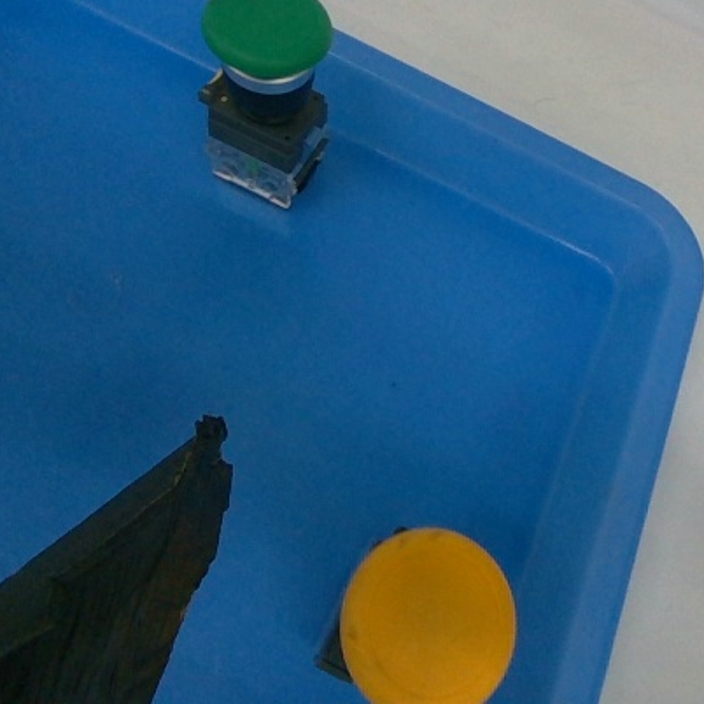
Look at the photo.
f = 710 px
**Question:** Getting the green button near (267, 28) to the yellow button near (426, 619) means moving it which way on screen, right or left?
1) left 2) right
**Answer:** 2

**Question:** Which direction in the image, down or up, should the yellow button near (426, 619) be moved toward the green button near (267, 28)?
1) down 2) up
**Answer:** 2

